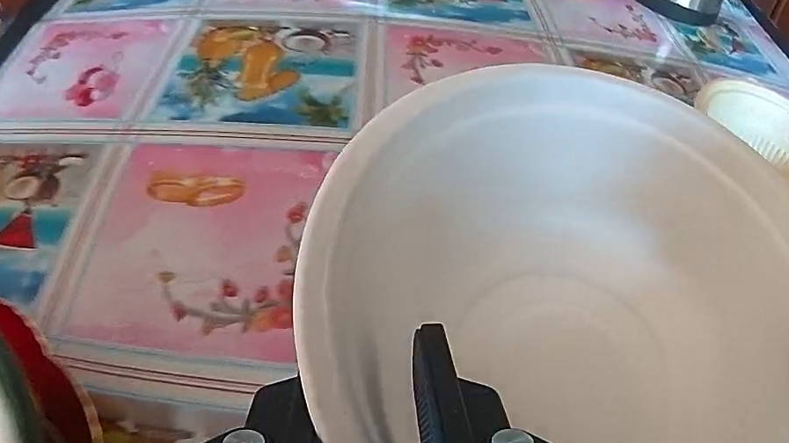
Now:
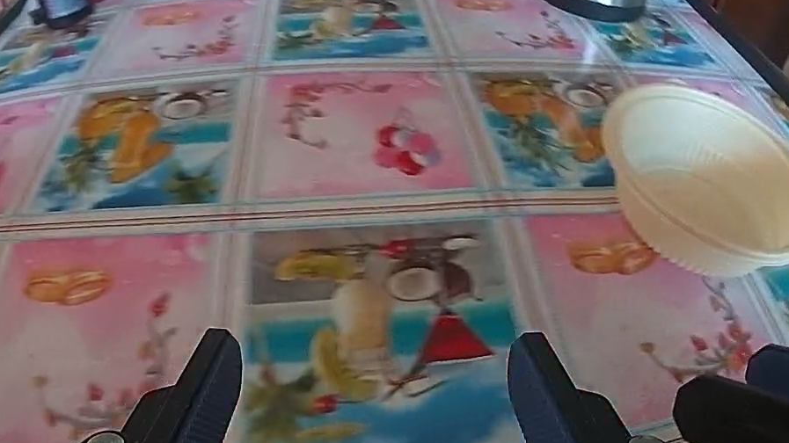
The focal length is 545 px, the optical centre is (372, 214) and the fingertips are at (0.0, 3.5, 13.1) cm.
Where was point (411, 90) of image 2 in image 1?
[519, 56]
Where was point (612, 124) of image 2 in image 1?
[699, 108]
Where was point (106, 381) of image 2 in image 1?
[241, 280]
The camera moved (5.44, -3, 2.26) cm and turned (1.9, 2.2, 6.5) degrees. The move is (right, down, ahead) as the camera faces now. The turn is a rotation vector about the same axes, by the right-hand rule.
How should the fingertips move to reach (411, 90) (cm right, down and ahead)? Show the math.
Match in image 1: (519, 56)
Lens distortion: too large to triangulate
Depth by eye ≈ 36.6 cm
Right of the camera ≈ 2.6 cm
Down from the camera ≈ -8.5 cm
From the fingertips = (right, down, depth) − fingertips = (2.6, -8.5, 36.6) − (0.0, 3.5, 13.1) = (2.6, -12.0, 23.5) cm
Is that point where the fingertips would close? no
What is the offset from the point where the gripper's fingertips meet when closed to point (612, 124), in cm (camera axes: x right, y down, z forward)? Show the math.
Match in image 1: (699, 108)
Lens distortion: too large to triangulate
Depth by eye ≈ 27.3 cm
Right of the camera ≈ 13.1 cm
Down from the camera ≈ -4.9 cm
From the fingertips = (right, down, depth) − fingertips = (13.1, -4.9, 27.3) − (0.0, 3.5, 13.1) = (13.1, -8.4, 14.2) cm
Is that point where the fingertips would close? no
